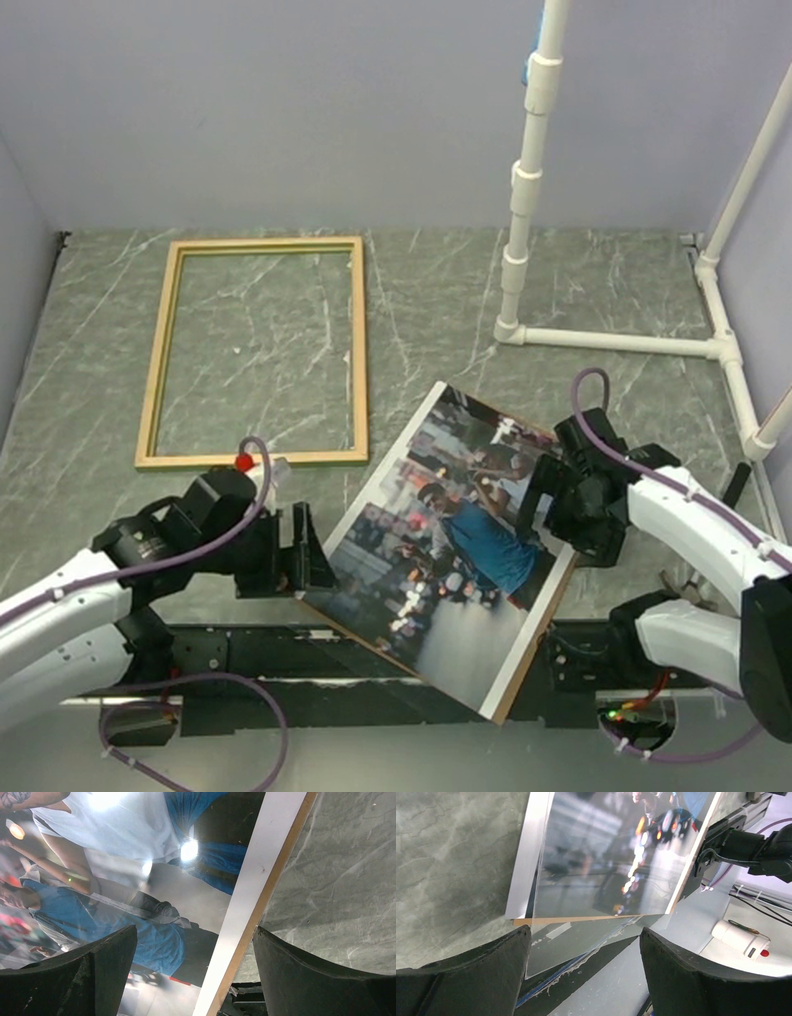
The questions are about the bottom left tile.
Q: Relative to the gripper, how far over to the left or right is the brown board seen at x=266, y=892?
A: 4.5 centimetres right
